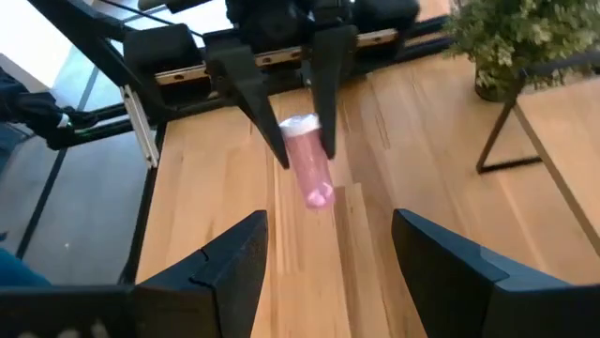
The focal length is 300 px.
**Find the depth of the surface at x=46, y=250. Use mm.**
about 1601 mm

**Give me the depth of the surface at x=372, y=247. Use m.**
about 0.395 m

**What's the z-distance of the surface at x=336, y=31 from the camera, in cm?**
about 19.5 cm

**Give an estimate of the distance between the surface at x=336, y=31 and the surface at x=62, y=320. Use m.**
about 0.198 m

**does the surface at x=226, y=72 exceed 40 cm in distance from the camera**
no

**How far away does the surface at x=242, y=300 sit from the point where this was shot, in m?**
about 0.075 m

